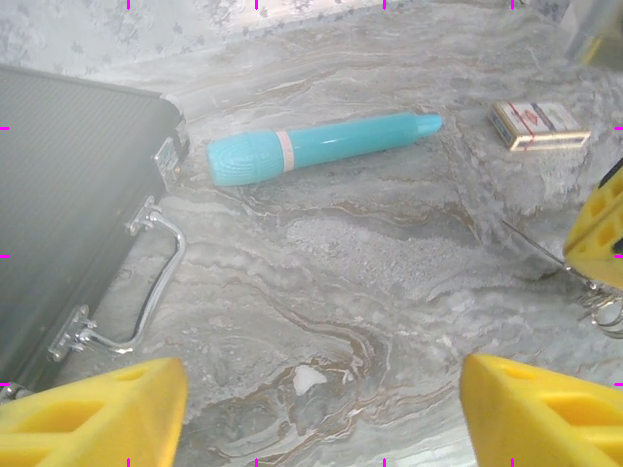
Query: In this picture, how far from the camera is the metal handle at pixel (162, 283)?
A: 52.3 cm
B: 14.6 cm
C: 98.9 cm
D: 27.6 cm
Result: D
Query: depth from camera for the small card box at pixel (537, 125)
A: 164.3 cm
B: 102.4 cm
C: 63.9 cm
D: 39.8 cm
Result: D
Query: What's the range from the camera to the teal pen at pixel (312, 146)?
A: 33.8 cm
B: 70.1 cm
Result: A
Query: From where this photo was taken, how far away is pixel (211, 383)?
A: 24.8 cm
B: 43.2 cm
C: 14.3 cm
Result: A
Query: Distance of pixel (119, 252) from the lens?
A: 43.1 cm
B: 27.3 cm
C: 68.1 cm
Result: B
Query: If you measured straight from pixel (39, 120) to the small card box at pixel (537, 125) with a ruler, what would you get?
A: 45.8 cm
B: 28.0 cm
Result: A
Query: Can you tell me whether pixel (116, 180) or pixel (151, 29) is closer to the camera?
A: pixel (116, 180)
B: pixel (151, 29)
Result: A
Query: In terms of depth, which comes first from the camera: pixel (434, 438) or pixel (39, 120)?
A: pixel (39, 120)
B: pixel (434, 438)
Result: B
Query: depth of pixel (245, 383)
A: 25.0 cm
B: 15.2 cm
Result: A
